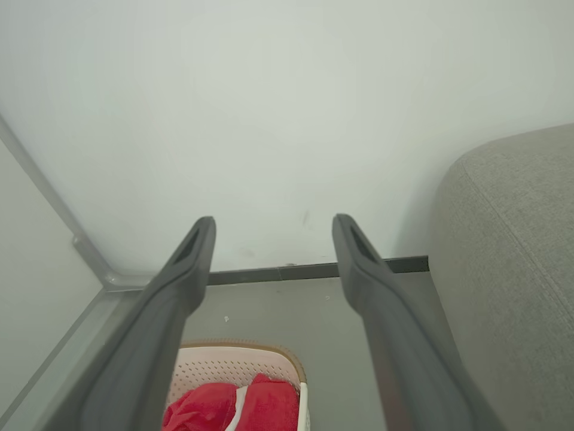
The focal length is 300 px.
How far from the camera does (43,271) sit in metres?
0.654

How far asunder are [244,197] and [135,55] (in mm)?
339

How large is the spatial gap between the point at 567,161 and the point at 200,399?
604 millimetres

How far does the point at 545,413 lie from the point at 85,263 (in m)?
0.923

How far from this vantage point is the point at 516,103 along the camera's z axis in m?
0.475

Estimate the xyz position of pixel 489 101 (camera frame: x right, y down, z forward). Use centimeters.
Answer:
(31.5, -17.7, 47.8)

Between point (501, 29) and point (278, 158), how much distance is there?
382 mm

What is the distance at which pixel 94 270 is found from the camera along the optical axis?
30.82 inches

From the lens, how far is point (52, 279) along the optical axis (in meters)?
0.671

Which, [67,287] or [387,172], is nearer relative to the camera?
[387,172]

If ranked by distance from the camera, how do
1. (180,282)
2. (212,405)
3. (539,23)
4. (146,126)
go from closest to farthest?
(180,282) < (539,23) < (212,405) < (146,126)

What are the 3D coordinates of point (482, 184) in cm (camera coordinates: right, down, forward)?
(24.4, -4.0, 38.9)

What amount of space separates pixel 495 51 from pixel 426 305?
1.529 feet

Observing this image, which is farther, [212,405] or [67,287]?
[67,287]

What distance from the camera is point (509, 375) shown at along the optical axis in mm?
284

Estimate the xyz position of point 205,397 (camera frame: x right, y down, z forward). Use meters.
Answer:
(-0.137, 0.311, 0.493)

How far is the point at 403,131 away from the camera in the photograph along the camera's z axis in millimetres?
525

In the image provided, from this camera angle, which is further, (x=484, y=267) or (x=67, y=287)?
(x=67, y=287)

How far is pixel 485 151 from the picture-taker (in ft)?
1.425

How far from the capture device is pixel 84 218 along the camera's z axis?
744mm

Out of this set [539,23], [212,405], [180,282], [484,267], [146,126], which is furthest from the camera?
[146,126]

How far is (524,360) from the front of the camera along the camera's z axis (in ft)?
0.876

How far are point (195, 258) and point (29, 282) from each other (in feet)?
2.587
